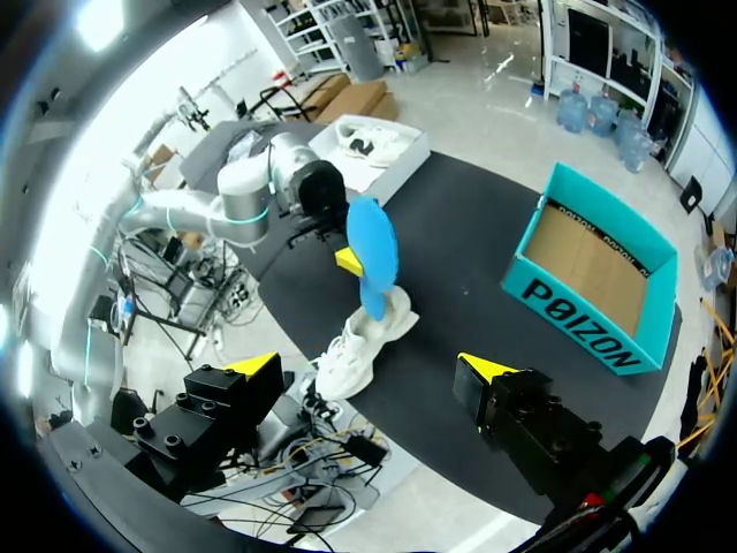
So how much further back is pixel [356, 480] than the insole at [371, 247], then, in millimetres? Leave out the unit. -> 592
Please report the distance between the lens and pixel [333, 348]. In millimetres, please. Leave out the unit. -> 471
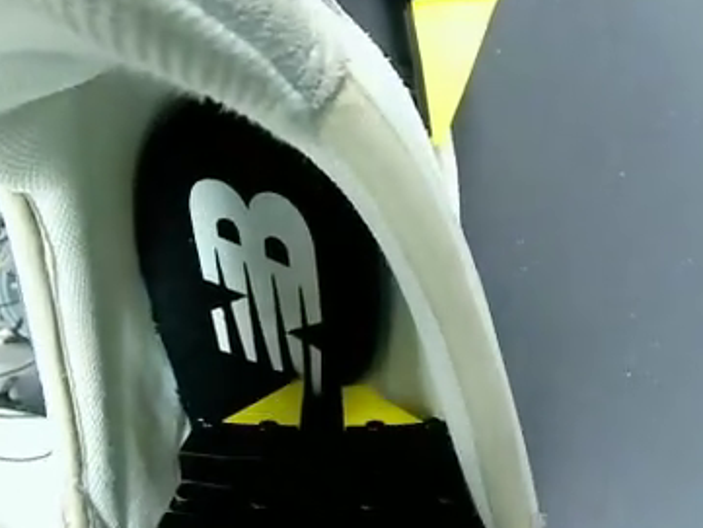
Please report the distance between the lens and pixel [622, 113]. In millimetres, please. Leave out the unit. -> 111
